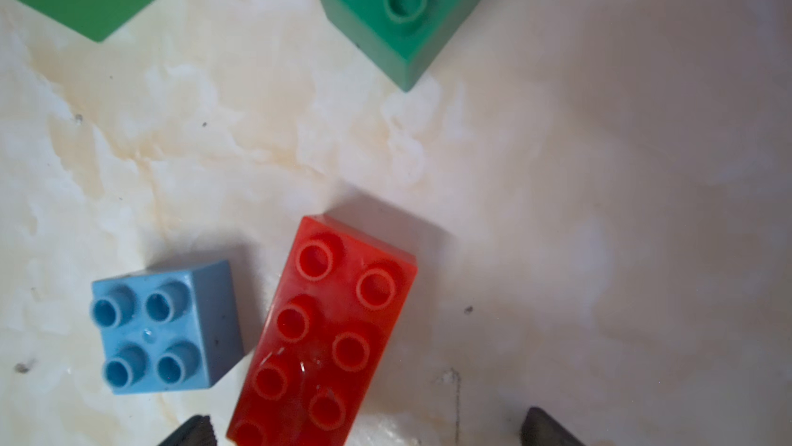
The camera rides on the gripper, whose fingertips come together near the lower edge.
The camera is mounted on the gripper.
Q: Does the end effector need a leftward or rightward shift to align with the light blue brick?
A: left
